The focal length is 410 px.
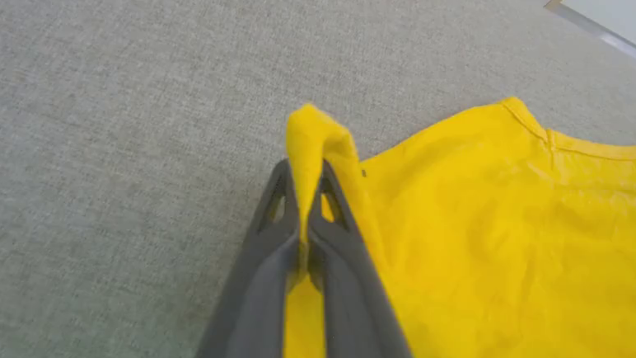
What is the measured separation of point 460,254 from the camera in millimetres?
174

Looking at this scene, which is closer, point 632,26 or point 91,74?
point 91,74

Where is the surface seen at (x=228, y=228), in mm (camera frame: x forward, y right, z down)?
(146, -32, 17)

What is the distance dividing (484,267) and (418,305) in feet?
0.13

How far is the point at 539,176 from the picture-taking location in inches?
8.21

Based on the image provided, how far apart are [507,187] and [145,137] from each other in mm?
164

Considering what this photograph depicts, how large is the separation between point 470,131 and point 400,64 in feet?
0.17

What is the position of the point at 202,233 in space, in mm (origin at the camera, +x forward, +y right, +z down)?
(142, -41, 19)

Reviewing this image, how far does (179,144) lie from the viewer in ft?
0.49

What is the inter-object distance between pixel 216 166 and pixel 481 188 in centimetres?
12.1

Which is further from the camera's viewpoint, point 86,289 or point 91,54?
point 91,54

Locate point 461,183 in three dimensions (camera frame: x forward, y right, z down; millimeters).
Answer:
(188, 66, 1)

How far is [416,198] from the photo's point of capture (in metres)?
0.17

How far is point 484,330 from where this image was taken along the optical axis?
0.543 feet

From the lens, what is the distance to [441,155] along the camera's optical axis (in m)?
0.19

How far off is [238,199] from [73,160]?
6.0 centimetres

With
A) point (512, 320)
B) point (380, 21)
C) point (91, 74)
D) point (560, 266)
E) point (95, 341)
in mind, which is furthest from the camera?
point (380, 21)

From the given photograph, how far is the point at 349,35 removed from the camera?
211 millimetres

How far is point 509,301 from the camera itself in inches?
6.90

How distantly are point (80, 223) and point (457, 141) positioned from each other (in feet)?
0.54

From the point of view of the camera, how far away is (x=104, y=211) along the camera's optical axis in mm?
133

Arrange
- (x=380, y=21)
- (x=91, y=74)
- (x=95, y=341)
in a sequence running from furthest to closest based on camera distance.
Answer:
(x=380, y=21) > (x=91, y=74) > (x=95, y=341)

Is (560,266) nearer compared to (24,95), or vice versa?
(24,95)
